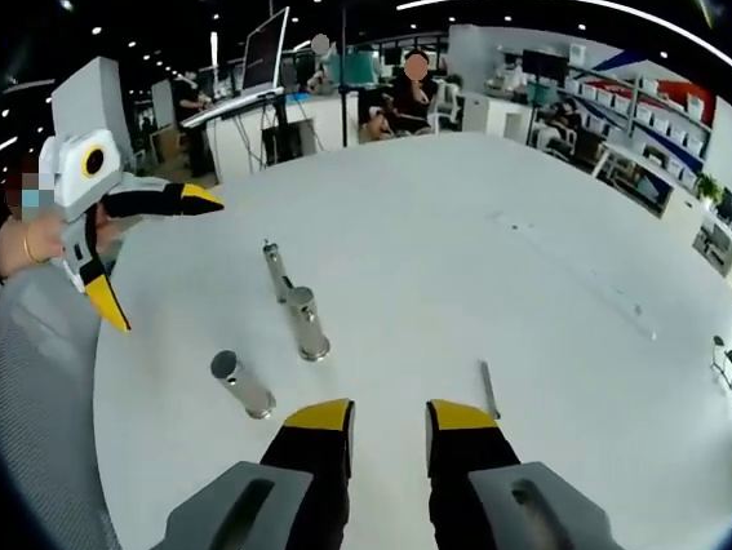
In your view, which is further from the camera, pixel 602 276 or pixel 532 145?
pixel 532 145

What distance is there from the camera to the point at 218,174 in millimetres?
1713

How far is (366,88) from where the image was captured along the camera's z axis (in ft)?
4.924

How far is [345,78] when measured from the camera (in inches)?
57.23

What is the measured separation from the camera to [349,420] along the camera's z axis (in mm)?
90

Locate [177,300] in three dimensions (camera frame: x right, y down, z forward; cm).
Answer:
(-22.1, 2.8, 26.6)

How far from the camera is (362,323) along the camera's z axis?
24.0 cm

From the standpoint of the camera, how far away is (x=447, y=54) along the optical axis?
391.1 centimetres

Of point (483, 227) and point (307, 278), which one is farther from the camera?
point (483, 227)

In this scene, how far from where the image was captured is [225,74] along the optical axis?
9.932 ft

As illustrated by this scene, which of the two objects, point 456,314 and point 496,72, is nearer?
point 456,314

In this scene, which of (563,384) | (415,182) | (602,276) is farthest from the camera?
(415,182)

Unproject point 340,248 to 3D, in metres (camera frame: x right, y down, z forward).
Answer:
(-0.030, -0.031, 0.322)

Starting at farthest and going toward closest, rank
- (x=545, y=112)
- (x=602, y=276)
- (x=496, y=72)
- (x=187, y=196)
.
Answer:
(x=496, y=72) > (x=545, y=112) > (x=602, y=276) > (x=187, y=196)

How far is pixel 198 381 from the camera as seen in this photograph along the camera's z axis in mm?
192

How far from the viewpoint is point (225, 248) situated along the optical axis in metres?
0.337

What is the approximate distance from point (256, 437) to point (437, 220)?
1.093ft

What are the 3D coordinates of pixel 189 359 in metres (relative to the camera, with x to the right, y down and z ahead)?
(-0.165, 0.077, 0.208)

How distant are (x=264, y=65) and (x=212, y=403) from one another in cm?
79.0

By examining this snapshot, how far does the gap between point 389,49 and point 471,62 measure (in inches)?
61.40

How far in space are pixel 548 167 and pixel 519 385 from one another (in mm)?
699

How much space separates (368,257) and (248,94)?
0.596 meters

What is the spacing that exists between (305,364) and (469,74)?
5705mm
